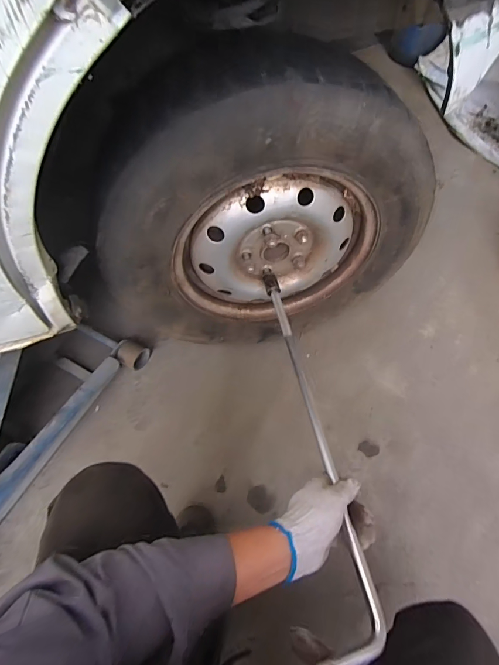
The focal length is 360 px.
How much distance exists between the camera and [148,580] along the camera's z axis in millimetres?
361

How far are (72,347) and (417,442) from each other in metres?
0.86

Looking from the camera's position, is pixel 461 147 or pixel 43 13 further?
pixel 461 147

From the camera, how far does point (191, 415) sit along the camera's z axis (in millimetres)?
888

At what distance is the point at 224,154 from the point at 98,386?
624mm

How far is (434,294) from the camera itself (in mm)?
950

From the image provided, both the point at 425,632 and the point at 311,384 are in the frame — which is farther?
the point at 311,384

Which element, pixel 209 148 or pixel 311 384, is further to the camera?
pixel 311 384

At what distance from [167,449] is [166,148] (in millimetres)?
652

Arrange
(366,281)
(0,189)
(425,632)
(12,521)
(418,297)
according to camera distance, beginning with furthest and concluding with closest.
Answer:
1. (418,297)
2. (12,521)
3. (366,281)
4. (425,632)
5. (0,189)

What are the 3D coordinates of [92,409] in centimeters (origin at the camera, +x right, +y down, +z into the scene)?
(-35.2, 16.9, 88.0)

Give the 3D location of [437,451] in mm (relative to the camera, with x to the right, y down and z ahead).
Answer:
(423, 260, 790)

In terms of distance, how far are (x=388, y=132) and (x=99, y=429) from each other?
0.82 meters

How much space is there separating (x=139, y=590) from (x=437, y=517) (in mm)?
644

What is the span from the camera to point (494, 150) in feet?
3.77

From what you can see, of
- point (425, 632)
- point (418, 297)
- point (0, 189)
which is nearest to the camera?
point (0, 189)

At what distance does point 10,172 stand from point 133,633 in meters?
0.41

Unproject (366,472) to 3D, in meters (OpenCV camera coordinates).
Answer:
(0.262, 0.301, 0.798)

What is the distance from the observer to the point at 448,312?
0.92m

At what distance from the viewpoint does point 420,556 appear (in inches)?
28.47

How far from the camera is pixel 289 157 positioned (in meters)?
0.46

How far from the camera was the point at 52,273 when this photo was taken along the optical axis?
1.567 ft

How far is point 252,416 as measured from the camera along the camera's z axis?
0.86 metres
